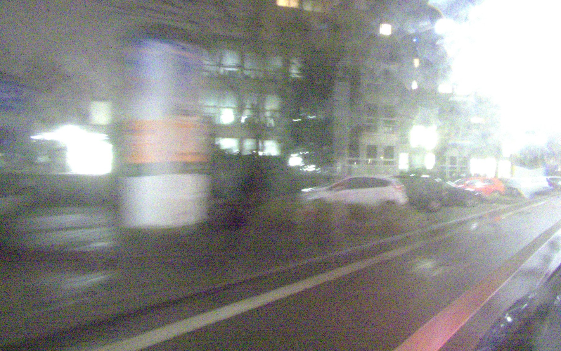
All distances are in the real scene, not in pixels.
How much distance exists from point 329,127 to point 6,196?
1247cm

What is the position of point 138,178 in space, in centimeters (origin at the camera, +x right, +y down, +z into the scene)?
(-277, 12, 581)

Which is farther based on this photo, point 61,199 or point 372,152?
point 372,152

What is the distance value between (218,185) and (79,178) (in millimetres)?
6739

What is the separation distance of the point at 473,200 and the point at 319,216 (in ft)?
34.5

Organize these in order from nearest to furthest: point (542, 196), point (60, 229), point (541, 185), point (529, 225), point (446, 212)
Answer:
point (60, 229)
point (529, 225)
point (446, 212)
point (542, 196)
point (541, 185)

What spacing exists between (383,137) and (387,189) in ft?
58.9

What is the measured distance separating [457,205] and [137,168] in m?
14.1

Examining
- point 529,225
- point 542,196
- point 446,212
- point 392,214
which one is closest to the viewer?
point 392,214

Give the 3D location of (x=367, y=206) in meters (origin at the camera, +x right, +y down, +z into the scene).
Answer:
(2.66, 0.98, 8.48)

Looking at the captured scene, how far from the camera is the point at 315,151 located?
14.8m

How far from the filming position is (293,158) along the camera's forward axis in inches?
623

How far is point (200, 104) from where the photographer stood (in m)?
6.32

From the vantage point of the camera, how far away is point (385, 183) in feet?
33.4

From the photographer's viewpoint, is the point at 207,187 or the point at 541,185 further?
the point at 541,185

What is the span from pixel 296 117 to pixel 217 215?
8738 mm

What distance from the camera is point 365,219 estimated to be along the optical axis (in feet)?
25.0

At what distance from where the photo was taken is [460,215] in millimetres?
10709

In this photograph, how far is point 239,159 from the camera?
42.4 feet

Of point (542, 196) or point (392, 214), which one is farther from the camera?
point (542, 196)

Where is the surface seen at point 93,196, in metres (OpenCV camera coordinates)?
(-7.58, 0.97, 12.04)

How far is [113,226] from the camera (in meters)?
7.09

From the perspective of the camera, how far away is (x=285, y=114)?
1499cm
